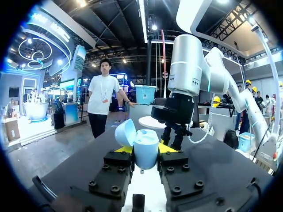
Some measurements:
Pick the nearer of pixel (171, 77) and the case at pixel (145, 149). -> case at pixel (145, 149)
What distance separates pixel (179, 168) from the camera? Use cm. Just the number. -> 6.4
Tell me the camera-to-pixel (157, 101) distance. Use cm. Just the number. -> 139.6
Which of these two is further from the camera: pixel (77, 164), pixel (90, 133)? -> pixel (90, 133)
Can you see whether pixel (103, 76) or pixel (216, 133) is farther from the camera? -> pixel (216, 133)
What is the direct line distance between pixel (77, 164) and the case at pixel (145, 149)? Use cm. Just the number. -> 27.1
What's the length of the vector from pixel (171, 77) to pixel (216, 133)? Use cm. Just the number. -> 208.1
